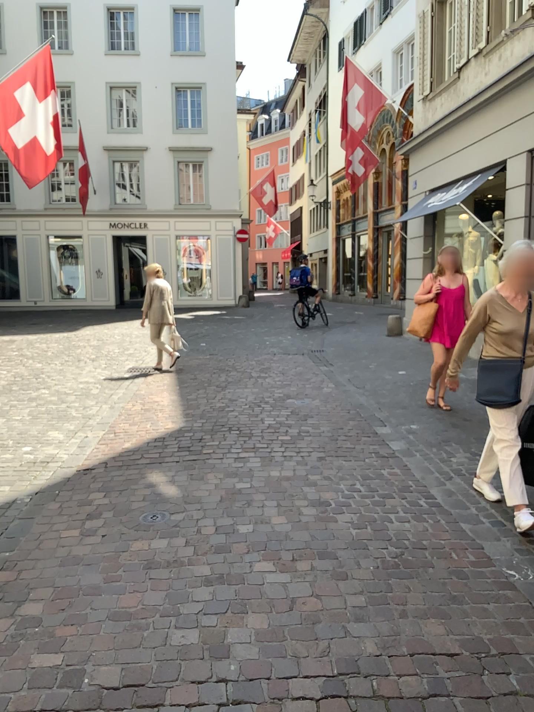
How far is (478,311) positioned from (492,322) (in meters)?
0.12

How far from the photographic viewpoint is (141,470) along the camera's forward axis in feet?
14.6

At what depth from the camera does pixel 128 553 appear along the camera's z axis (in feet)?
10.4

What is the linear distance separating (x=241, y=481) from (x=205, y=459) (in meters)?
0.59

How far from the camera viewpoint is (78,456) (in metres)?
4.82

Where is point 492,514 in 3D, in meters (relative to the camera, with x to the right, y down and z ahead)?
(1.40, 1.00, 3.72)

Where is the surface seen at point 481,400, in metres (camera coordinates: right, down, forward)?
(1.27, 0.28, 3.57)

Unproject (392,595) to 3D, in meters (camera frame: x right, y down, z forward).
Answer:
(0.57, 1.12, 2.76)

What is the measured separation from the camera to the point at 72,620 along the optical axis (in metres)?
2.60

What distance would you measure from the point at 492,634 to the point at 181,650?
50.8 inches

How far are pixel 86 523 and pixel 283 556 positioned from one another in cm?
125

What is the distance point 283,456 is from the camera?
4730 mm

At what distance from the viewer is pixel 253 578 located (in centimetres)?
289

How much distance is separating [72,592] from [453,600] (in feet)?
5.82

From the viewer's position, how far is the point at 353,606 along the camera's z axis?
2.66 metres

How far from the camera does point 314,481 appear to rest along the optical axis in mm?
4188

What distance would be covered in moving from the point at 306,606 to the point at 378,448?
2437mm

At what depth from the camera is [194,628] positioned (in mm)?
2508
